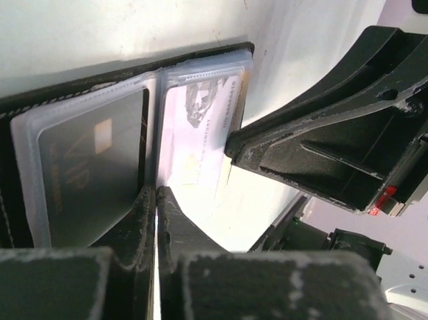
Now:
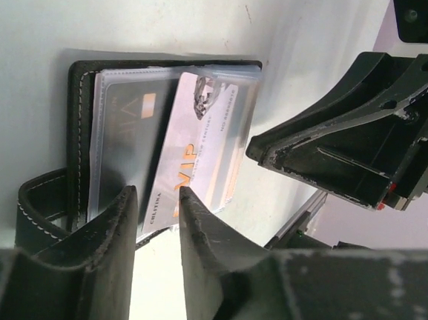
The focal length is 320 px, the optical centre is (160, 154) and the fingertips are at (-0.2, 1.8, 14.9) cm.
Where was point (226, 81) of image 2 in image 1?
[213, 77]
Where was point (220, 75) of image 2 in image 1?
[200, 71]
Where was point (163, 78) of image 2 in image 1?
[125, 95]
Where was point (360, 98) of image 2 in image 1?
[359, 85]
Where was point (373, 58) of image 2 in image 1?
[382, 35]
